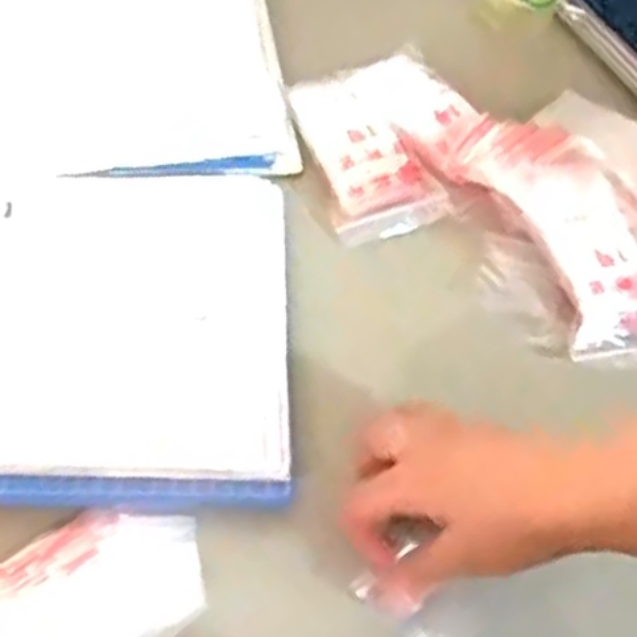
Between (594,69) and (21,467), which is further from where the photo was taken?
(594,69)

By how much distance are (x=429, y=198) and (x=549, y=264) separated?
8.8 centimetres

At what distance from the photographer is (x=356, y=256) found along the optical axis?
23.49 inches

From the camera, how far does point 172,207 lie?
0.59 m

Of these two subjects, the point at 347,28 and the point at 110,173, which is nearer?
the point at 110,173

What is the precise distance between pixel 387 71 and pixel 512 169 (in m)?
0.12

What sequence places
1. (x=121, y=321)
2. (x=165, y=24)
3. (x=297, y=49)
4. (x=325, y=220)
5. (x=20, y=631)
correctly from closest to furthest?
(x=20, y=631), (x=121, y=321), (x=325, y=220), (x=165, y=24), (x=297, y=49)

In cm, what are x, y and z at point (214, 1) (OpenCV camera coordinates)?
(-7.8, -23.3, 69.7)

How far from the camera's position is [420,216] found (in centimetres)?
61.7

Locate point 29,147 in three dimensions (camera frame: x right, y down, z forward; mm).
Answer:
(-191, -113, 609)

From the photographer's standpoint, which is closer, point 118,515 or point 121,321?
point 118,515

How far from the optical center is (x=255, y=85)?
0.65m

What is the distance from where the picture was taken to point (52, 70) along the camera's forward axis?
0.65m

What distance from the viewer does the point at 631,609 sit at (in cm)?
47.4

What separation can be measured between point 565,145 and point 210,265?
0.845 feet

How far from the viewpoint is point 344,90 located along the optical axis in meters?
0.66

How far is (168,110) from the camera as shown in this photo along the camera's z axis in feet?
2.09

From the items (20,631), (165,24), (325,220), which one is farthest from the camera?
(165,24)

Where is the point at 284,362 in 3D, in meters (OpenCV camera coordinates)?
(-0.020, 0.025, 0.536)

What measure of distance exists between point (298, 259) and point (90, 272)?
0.423ft

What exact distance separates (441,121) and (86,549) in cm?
37.1

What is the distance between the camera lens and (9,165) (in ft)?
1.97

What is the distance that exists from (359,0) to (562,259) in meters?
0.39
